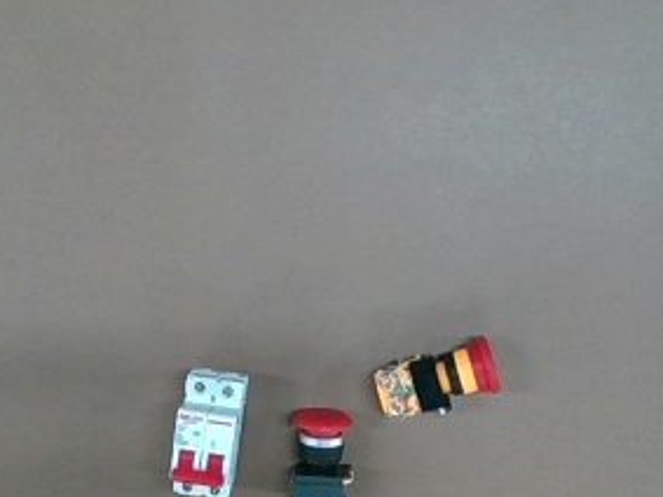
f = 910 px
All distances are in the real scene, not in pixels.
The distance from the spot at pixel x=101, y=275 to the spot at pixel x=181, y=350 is 7.1 cm.
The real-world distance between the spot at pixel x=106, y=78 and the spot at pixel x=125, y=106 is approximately 2.1 cm.
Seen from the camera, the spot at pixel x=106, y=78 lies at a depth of 59.6 cm.
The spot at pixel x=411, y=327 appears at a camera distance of 59.4 cm.
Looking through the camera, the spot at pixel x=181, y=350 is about 60.1 cm away.
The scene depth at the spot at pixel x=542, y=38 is 58.4 cm.
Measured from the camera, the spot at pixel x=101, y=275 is 60.1 cm away.
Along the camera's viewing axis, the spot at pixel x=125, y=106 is 59.6 cm out.
